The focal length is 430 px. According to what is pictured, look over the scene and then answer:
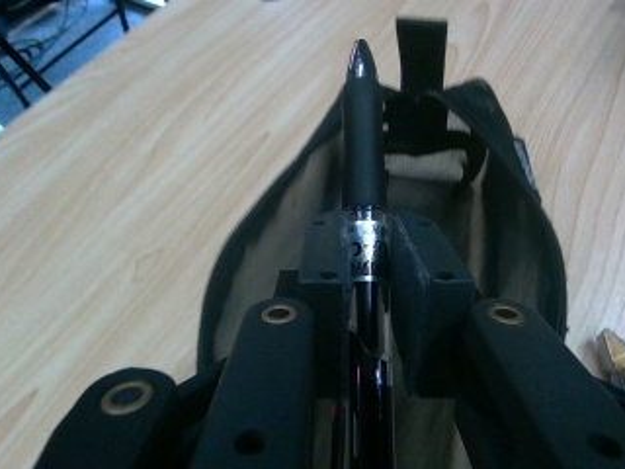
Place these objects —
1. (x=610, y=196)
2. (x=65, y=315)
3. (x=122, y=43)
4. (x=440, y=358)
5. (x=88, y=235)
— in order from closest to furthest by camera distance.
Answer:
(x=440, y=358)
(x=610, y=196)
(x=65, y=315)
(x=88, y=235)
(x=122, y=43)

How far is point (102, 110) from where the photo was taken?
0.995ft

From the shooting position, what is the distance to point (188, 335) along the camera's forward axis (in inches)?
7.74

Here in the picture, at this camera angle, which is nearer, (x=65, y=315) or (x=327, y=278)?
(x=327, y=278)

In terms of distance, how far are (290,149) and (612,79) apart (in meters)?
0.183

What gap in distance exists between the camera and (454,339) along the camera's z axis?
0.077 m

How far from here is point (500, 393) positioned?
0.192 feet

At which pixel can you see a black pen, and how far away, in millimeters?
(364, 147), 132 millimeters

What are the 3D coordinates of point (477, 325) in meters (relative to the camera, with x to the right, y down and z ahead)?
(0.027, 0.015, 0.069)

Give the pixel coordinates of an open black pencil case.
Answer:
[510,196]

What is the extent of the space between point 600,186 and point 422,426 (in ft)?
0.460

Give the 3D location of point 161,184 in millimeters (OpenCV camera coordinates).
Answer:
(-88, -29, 252)

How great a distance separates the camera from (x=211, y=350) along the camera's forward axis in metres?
0.109

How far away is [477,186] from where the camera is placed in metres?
0.205

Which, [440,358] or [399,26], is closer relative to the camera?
[440,358]

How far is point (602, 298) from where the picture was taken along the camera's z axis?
167 mm

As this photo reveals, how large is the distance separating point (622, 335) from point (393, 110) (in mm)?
127

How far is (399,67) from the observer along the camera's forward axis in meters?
0.264
